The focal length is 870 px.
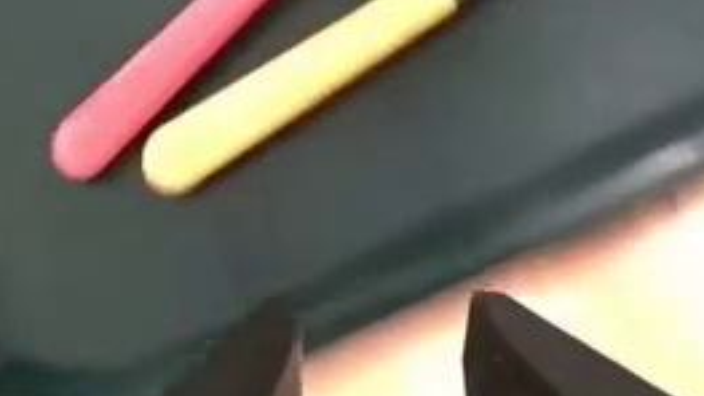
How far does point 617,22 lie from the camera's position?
0.23 metres

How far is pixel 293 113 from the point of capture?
0.786 feet

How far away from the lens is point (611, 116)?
22.4 centimetres

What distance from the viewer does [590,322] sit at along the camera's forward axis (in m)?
0.21

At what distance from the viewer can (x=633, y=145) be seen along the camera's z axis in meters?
0.22

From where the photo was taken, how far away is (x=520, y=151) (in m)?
0.23

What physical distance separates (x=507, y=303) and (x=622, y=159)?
12.3 centimetres

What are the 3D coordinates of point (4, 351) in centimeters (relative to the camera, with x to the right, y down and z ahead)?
(-10.0, 4.4, 24.2)

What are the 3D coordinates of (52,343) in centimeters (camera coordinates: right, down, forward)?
(-8.5, 4.1, 24.1)

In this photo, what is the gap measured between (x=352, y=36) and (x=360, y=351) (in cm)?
8.5

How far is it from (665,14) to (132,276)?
0.525 ft

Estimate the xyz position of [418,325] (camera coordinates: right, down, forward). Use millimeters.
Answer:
(17, 32, 223)

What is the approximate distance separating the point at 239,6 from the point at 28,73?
0.07 meters

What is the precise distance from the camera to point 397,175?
232mm

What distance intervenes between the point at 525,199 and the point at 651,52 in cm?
5.1

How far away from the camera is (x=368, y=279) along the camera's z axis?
218mm

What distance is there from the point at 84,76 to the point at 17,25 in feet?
0.11

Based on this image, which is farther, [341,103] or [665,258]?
[341,103]

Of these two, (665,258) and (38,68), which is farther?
(38,68)

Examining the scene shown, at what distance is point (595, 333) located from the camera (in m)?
0.21
